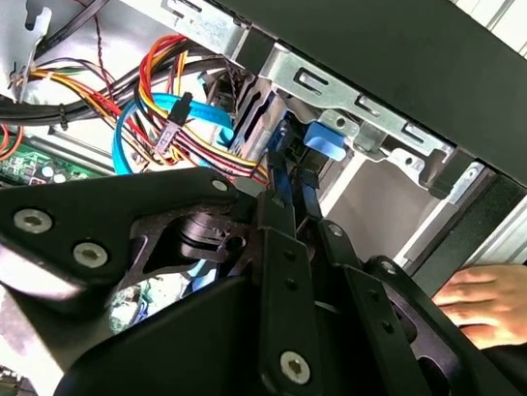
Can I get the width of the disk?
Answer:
about 10 mm
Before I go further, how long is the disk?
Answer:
about 18 mm
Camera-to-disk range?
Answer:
about 149 mm
